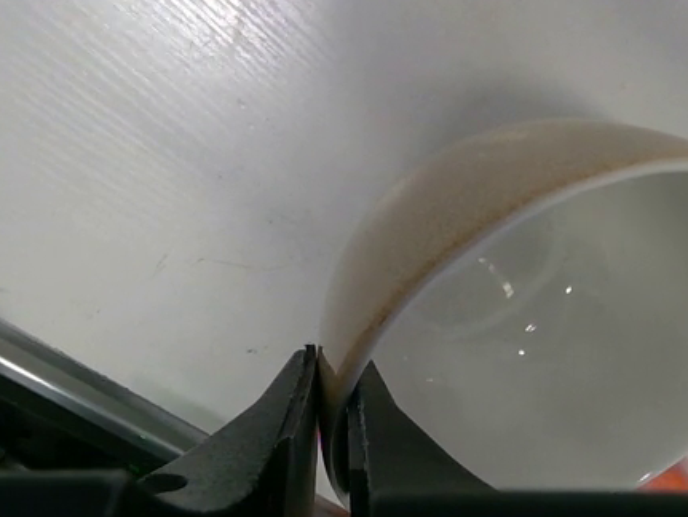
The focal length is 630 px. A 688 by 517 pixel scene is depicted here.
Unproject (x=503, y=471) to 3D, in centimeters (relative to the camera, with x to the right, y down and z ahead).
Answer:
(4.6, 6.1, 17.4)

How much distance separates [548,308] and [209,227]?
0.405 ft

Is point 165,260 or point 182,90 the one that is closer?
point 182,90

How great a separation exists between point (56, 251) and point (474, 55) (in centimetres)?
16.9

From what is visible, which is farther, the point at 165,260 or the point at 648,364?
the point at 165,260

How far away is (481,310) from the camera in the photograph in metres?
0.20

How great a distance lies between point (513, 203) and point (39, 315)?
21.7cm

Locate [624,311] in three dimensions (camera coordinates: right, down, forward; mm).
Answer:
(81, 16, 178)

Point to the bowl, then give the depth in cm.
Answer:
(588, 302), 18.4 cm

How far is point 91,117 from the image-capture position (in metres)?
0.21

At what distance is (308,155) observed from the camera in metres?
0.22

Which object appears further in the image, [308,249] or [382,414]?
[308,249]

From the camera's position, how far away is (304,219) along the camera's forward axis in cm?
23.1

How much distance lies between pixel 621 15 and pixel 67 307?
228 millimetres

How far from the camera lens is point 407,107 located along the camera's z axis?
8.19 inches

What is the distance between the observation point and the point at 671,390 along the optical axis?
170 millimetres

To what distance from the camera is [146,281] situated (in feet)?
0.81

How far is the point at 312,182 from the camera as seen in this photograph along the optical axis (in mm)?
223
